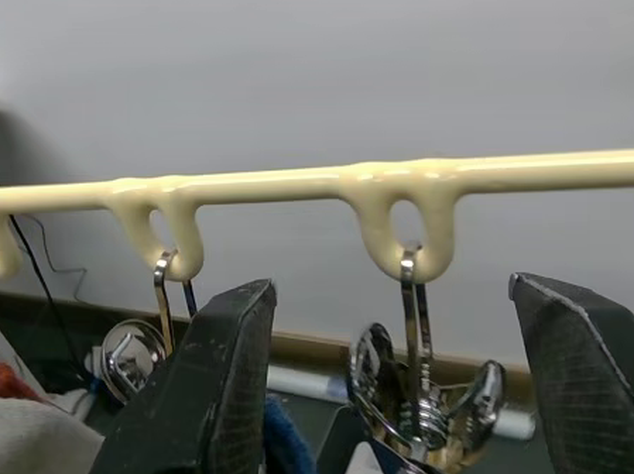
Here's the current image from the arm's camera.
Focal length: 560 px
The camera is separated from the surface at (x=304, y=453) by 0.139 m.
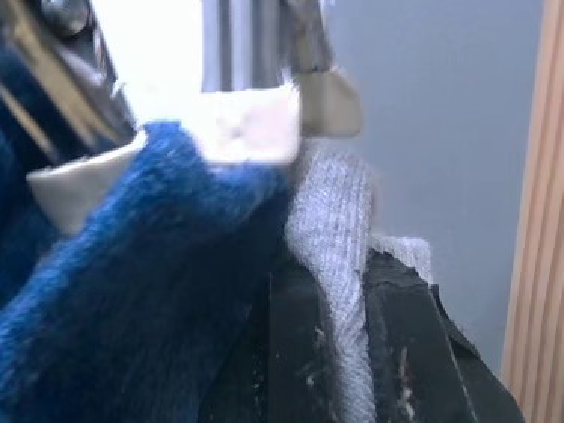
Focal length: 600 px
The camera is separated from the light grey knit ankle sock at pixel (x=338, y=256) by 0.076 m.
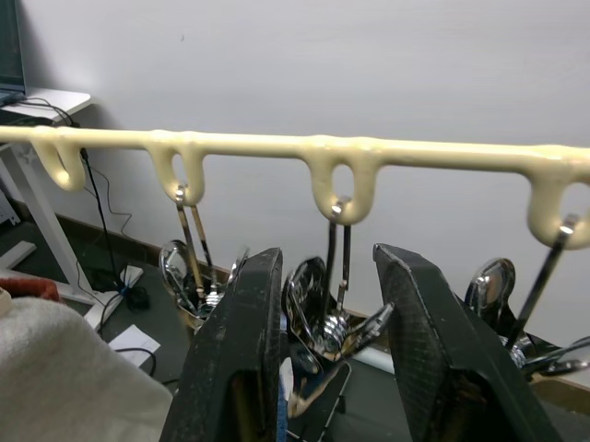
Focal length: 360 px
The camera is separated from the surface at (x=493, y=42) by 0.562 m.
